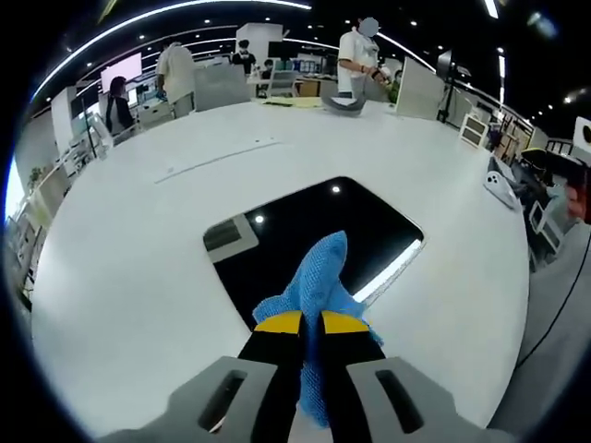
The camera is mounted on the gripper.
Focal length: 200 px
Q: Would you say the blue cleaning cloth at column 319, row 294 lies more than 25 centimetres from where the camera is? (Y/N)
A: N.
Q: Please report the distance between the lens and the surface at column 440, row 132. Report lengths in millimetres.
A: 792 millimetres.
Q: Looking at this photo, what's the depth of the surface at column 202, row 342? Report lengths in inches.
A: 4.9 inches.
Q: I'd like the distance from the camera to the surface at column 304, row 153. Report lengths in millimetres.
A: 360 millimetres.
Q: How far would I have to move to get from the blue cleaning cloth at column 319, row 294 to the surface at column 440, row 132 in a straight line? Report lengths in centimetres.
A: 113.7 centimetres.
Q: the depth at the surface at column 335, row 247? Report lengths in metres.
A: 0.138 metres.
